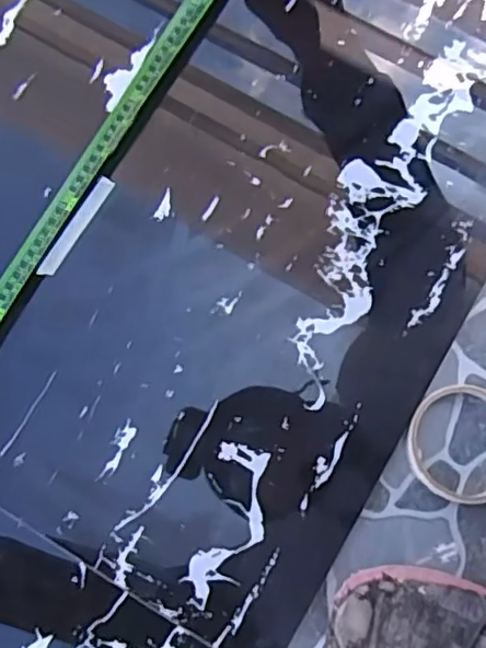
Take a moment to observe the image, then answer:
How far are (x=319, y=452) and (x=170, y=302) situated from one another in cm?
15.7

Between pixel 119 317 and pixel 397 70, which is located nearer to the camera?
pixel 119 317

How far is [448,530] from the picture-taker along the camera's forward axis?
48.5cm

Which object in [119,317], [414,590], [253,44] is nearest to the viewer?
[414,590]

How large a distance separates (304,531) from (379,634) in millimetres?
79

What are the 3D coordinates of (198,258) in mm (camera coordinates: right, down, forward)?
(-35, -50, 500)

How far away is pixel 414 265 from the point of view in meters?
0.516

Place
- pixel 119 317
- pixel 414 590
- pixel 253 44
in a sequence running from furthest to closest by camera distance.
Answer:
1. pixel 253 44
2. pixel 119 317
3. pixel 414 590

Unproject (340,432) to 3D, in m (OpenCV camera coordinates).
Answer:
(0.071, 0.080, 0.483)

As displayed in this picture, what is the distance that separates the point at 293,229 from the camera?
514 mm

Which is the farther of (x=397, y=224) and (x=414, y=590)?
(x=397, y=224)

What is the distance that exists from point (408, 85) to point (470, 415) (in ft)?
0.881

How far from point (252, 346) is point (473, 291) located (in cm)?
17.9

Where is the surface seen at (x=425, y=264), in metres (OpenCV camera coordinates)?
(0.140, -0.046, 0.517)

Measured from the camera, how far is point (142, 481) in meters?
0.465

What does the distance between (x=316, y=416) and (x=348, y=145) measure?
22.2 cm

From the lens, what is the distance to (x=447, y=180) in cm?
53.2

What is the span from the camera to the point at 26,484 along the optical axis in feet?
1.499

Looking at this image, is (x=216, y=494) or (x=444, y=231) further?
(x=444, y=231)

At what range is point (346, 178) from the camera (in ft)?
1.724

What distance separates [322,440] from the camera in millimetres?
481

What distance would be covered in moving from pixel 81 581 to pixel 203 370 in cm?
17.1

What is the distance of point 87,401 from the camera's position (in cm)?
47.4
